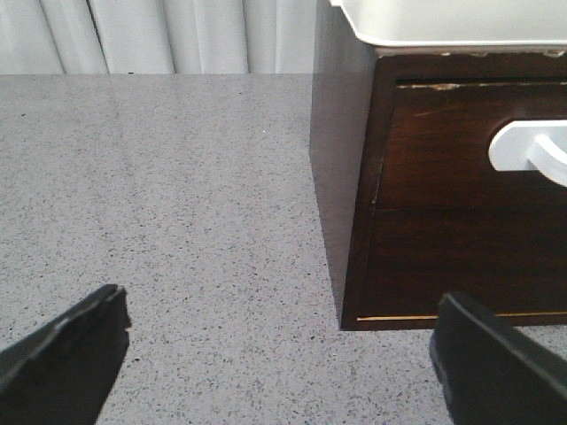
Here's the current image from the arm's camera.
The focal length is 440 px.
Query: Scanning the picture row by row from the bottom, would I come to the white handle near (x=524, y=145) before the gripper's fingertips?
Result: No.
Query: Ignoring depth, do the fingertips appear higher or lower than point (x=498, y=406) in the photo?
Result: Higher.
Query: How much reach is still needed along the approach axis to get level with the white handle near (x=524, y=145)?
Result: 12.7 centimeters.
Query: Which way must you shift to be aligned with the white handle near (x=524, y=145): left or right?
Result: Right.
